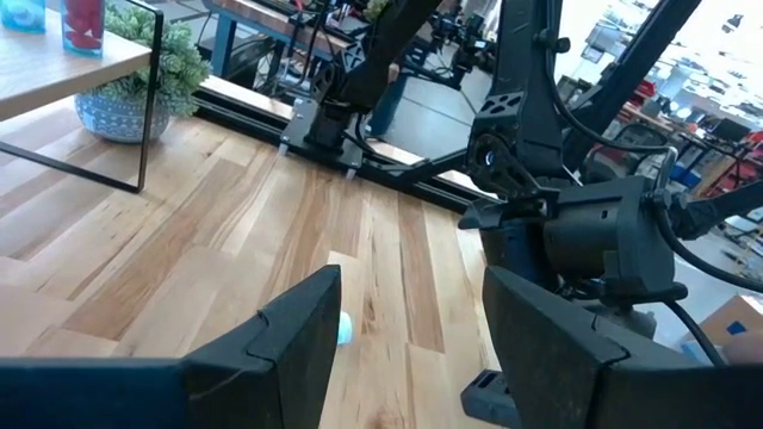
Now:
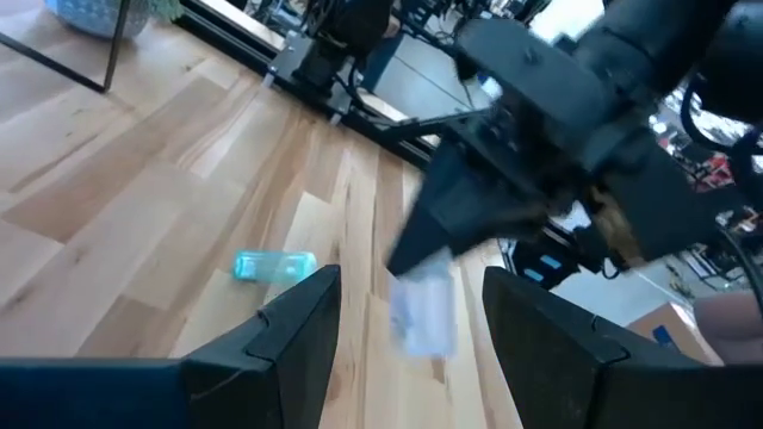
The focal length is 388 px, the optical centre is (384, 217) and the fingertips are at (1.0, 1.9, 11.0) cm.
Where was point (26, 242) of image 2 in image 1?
[86, 346]
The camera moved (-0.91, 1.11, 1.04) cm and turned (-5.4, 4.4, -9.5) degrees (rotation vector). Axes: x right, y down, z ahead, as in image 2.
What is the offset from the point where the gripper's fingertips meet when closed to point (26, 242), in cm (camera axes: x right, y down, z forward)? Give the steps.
In image 1: (86, 346)
Lens distortion: small
Without the rotation = (86, 346) rotated by (5.4, -4.4, 9.5) degrees = (27, 259)
Parallax in y = 259 − 242 = 17 px
Pixels from centre = 259 − 217 = 42 px
Depth = (focal length × move down − pixels from centre × move ahead) / parallax = (388 × 1.11 − 42 × 1.04) / 17 = (430.68 − 43.68) / 17 = 387 / 17 = 22.8 cm
Right of the camera ≈ -21.3 cm
Down from the camera ≈ 1.5 cm
Offset = (right, down, depth) − fingertips = (-21.3, 1.5, 22.8) − (1.0, 1.9, 11.0) = (-22.3, -0.4, 11.8) cm
Between the fingers? no
